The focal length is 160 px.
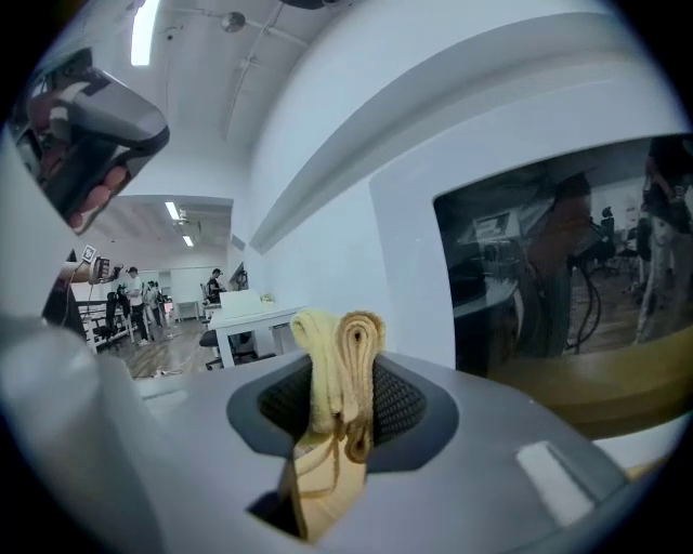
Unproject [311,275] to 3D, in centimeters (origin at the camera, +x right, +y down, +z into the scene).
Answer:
(-22.4, 2.4, 102.8)

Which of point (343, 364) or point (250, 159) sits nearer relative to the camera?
point (343, 364)

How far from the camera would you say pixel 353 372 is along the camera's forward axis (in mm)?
81

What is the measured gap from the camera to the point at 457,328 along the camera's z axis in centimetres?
8.5

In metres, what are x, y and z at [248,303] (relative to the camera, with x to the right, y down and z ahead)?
(-0.820, 0.268, 1.240)

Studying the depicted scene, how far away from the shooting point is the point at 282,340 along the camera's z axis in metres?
1.573

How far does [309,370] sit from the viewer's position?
8.7 centimetres

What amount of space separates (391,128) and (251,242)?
180.4 cm

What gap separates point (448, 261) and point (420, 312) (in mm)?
38

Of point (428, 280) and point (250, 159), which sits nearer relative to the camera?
point (428, 280)

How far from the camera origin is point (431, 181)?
84mm

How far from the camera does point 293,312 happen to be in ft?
3.297

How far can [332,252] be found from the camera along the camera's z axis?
0.847 meters

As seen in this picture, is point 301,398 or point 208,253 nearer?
point 301,398

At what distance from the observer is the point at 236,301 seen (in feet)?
3.973

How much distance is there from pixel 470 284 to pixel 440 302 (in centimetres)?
2.1

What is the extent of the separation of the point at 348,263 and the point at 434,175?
686mm

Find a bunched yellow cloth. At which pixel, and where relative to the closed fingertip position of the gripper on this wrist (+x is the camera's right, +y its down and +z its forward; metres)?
(337, 363), offset (0.002, -0.005, -0.026)
